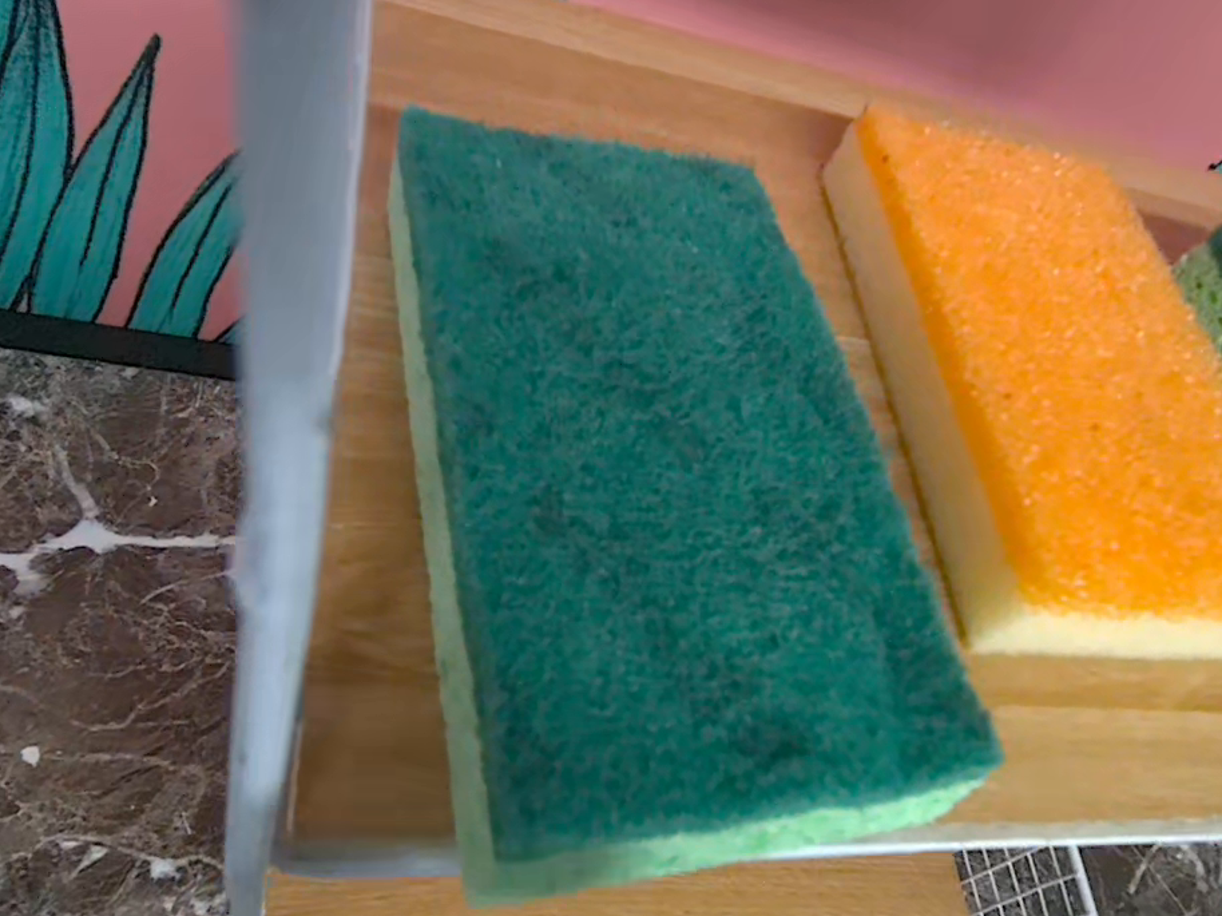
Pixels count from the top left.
Please tell me the depth of the green sponge located at x=701, y=671 as seen from the camera. 4.5 inches.
Depth of the shelved orange sponge located at x=1129, y=538 from the viewer? 6.0 inches.
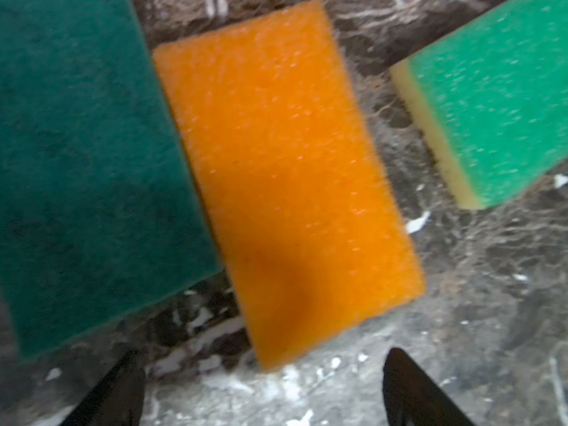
Please tell me the depth of the dark green scouring-faced sponge located at x=75, y=180 as seen from the camera. 4.5 inches.
Depth of the rectangular orange foam sponge located at x=321, y=259 from the viewer? 4.9 inches.
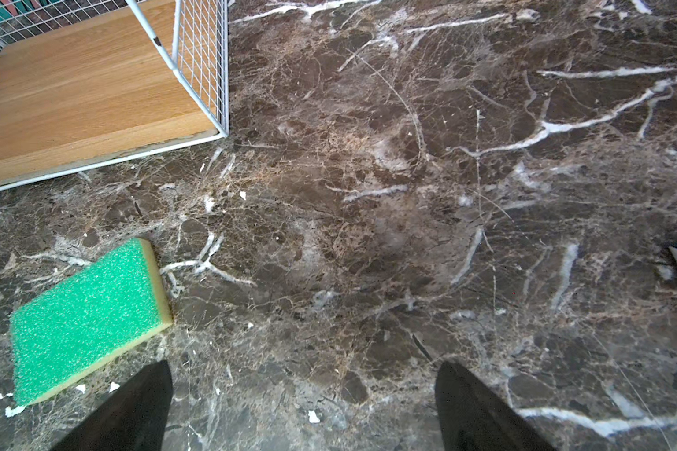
Please tell me the depth of the green sponge located at x=103, y=311 as seen from the camera. 8.7 inches.
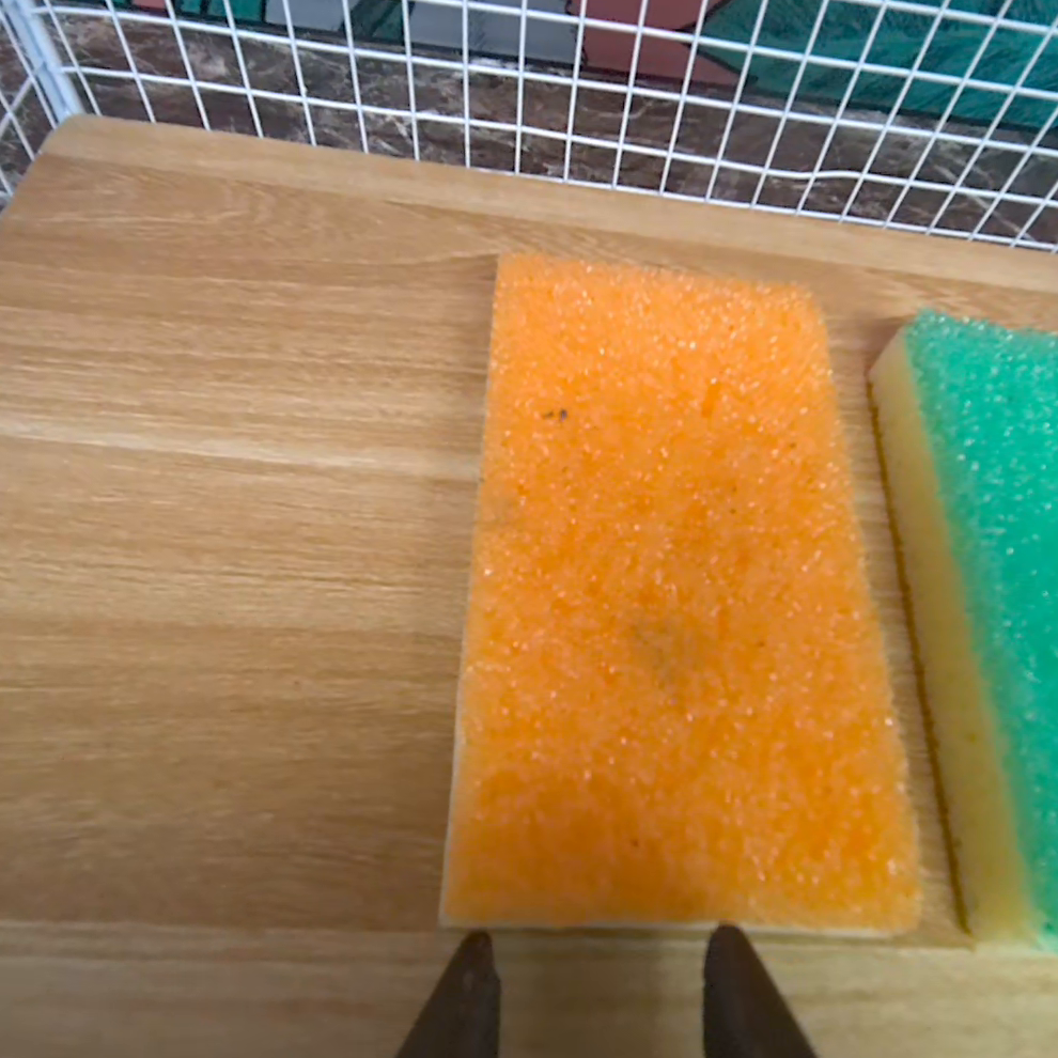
Please tell me the depth of the orange foam sponge as seen from the camera. 4.2 inches.
